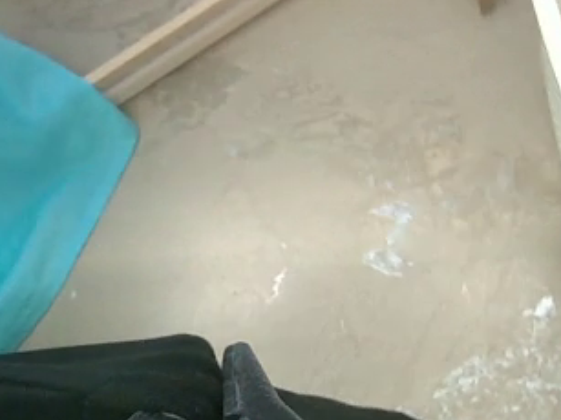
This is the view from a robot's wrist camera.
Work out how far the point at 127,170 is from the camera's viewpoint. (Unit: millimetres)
650 millimeters
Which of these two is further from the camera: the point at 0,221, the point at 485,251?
the point at 0,221
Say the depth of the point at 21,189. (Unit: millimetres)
663 millimeters
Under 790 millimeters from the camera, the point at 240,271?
yep
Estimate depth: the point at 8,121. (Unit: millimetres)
649 millimeters
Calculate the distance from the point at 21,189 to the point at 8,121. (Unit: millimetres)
63 millimeters
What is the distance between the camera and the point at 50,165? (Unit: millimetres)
660 millimeters
